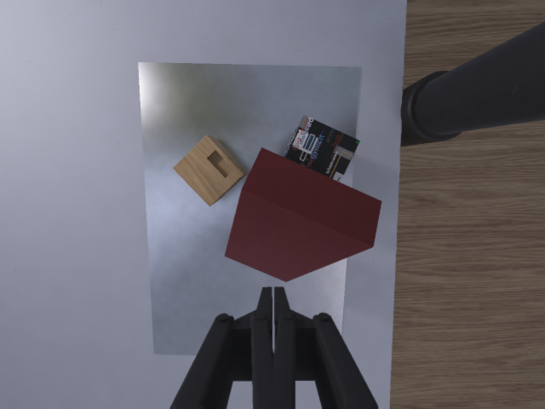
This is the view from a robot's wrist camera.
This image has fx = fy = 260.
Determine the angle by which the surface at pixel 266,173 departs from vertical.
56°
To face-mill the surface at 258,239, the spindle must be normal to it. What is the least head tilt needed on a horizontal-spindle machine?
34°
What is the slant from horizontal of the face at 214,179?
0°
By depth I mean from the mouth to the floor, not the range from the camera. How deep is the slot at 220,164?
9 mm
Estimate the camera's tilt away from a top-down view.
9°
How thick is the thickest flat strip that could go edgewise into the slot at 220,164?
15 mm
